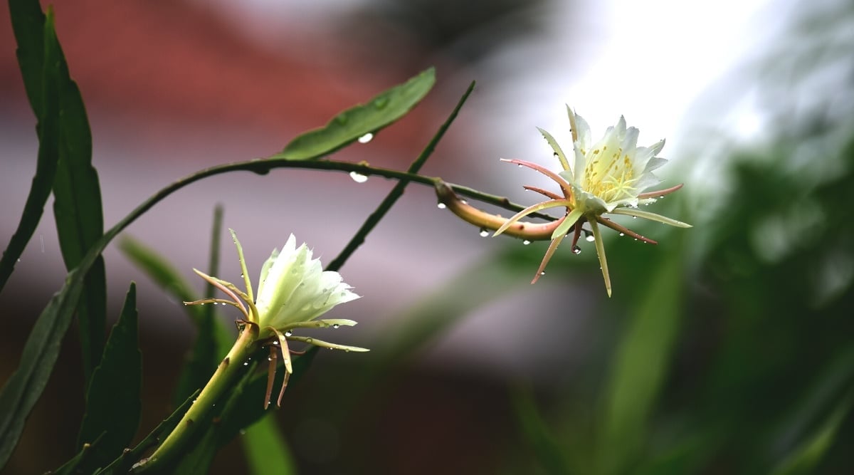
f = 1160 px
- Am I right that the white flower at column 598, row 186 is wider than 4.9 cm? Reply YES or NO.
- YES.
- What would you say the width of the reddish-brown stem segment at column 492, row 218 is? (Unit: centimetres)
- The reddish-brown stem segment at column 492, row 218 is approximately 0.5 cm in width.
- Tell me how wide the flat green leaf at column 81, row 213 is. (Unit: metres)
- The flat green leaf at column 81, row 213 measures 0.016 m across.
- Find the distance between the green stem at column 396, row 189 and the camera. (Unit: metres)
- From the lens, the green stem at column 396, row 189 is about 0.406 m away.
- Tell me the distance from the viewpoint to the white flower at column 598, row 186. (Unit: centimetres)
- The white flower at column 598, row 186 has a depth from the camera of 38.2 cm.
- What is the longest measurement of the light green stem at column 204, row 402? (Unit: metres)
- A ruler laid along the light green stem at column 204, row 402 would read about 0.056 m.
